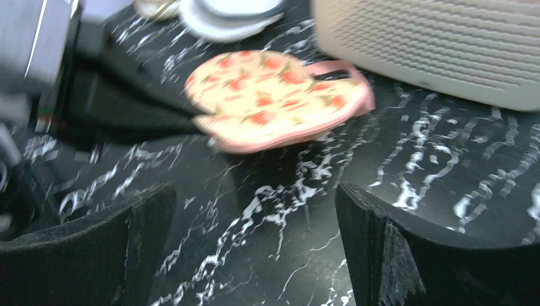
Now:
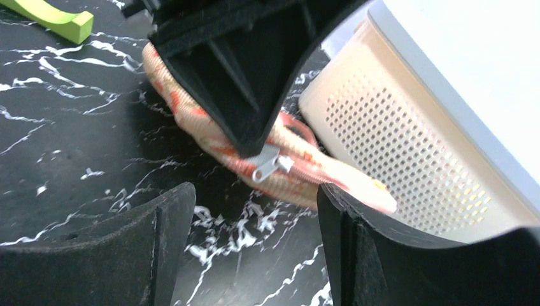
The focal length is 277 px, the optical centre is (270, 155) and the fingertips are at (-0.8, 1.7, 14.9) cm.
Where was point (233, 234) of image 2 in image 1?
[295, 194]
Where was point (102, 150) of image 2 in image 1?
[188, 184]
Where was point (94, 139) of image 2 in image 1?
[181, 180]
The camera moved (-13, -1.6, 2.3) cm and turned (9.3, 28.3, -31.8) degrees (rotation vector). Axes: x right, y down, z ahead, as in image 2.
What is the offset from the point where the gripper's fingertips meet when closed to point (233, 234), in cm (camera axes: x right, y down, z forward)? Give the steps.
In image 1: (295, 194)
Lens distortion: small
With the camera's turn undone = (295, 194) rotated by (-9.3, -28.3, 31.8) degrees = (114, 214)
Parallax in x = 114 − 233 = -119 px
Pixels from centre = 114 − 270 = -156 px
Depth = (focal length × move right − pixels from centre × move ahead) / parallax = (277 × (-13) − (-156) × 2.3) / (-119) = (-3601 − (-358.8)) / (-119) = -3242.2 / (-119) = 27.2 cm
Right of the camera = (x − centre x) × depth / focal length = (233 − 270) × 27.2 / 277 = -3.6 cm
Down from the camera = (y − centre y) × depth / focal length = (234 − 155) × 27.2 / 277 = 7.8 cm
From the fingertips = (right, down, depth) − fingertips = (-3.6, 7.8, 27.2) − (-0.8, 1.7, 14.9) = (-2.8, 6.1, 12.3) cm
Between the fingers? no
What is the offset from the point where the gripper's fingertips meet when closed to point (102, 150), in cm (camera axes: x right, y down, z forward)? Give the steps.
In image 1: (188, 184)
Lens distortion: small
With the camera's turn undone = (188, 184) rotated by (-9.3, -28.3, 31.8) degrees = (-20, 134)
Parallax in x = -20 − 102 = -122 px
Pixels from centre = -20 − 270 = -290 px
Depth = (focal length × move right − pixels from centre × move ahead) / parallax = (277 × (-13) − (-290) × 2.3) / (-122) = (-3601 − (-667)) / (-122) = -2934 / (-122) = 24.0 cm
Right of the camera = (x − centre x) × depth / focal length = (102 − 270) × 24.0 / 277 = -14.6 cm
Down from the camera = (y − centre y) × depth / focal length = (150 − 155) × 24.0 / 277 = -0.4 cm
From the fingertips = (right, down, depth) − fingertips = (-14.6, -0.4, 24.0) − (-0.8, 1.7, 14.9) = (-13.8, -2.1, 9.1) cm
Between the fingers? no
